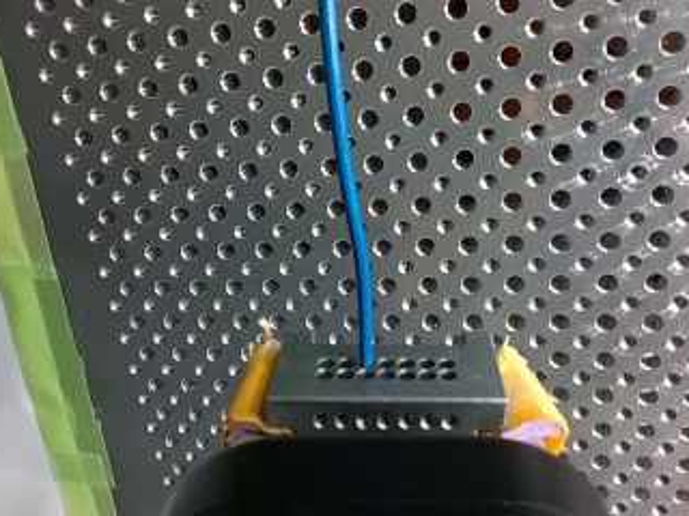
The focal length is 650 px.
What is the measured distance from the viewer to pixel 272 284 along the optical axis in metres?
0.332

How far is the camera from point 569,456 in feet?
1.070

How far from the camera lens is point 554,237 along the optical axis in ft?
0.941

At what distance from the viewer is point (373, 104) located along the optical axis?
0.280 metres

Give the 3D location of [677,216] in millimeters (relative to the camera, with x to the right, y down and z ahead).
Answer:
(140, -18, 267)

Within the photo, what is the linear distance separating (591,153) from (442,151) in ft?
0.202

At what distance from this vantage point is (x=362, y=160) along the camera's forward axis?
0.290 m

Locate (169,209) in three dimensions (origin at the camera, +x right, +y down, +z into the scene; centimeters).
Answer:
(-8.6, -2.4, 32.5)

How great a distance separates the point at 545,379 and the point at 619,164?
11.0cm

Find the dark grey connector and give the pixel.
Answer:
(386,385)

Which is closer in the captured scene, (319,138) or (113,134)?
(319,138)

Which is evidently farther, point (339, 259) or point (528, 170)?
point (339, 259)

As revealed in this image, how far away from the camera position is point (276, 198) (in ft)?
1.012

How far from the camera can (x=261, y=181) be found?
30.7 cm

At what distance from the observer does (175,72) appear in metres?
0.296

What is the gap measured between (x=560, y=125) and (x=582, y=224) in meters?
0.045

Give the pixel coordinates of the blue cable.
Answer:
(347, 183)

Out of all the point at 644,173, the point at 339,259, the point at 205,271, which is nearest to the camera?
the point at 644,173

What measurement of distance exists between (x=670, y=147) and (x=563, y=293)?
0.077 meters
